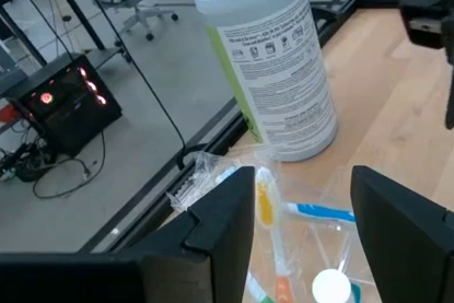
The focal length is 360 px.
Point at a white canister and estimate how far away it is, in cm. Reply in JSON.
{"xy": [252, 1], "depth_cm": 30.3}
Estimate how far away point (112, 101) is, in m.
2.408
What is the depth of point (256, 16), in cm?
31.0
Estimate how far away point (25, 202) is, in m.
1.995
